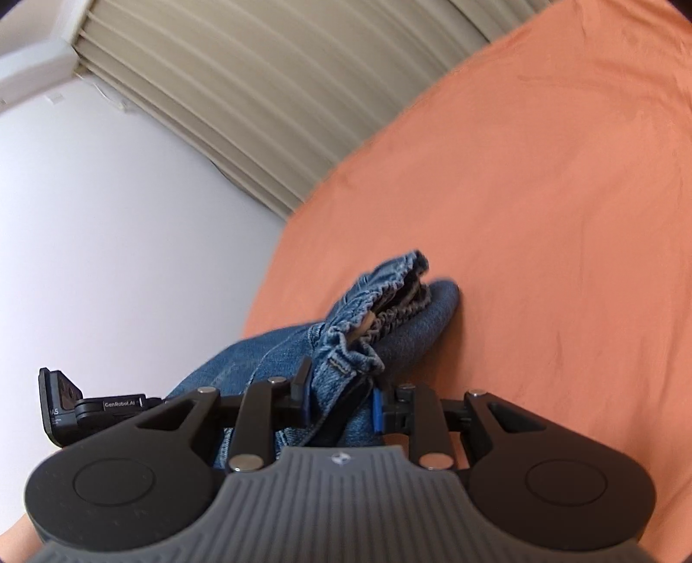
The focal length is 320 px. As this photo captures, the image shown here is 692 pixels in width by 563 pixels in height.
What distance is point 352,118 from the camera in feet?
4.20

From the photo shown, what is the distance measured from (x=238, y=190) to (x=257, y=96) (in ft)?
1.68

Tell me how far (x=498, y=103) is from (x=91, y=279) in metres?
1.28

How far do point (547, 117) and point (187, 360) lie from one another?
118.9 cm

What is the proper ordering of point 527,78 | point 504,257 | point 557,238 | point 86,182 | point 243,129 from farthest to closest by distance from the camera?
1. point 243,129
2. point 86,182
3. point 527,78
4. point 504,257
5. point 557,238

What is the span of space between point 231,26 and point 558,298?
1.60 metres

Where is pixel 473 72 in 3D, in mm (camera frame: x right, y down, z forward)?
(276, -463, 530)

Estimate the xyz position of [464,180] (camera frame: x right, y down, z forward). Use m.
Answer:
(0.138, -0.127, 0.336)

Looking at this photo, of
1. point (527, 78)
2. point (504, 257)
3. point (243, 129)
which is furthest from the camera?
point (243, 129)

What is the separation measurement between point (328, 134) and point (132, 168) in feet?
3.03

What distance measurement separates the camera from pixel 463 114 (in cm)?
44.7

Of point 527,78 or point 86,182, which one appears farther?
point 86,182

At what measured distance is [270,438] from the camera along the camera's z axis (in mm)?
67

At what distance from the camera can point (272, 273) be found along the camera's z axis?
805 millimetres

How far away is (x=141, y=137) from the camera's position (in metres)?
1.27

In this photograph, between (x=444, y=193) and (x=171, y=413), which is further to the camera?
(x=444, y=193)

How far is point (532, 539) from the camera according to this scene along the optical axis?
0.03 m

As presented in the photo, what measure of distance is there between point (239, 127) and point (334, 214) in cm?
104.7

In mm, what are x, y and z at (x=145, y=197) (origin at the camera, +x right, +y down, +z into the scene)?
(-852, -411, 1180)

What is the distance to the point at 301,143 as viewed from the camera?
4.584 ft

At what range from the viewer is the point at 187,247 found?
4.076ft

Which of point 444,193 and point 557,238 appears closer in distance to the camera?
point 557,238

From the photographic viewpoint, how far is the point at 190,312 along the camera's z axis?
3.745 ft
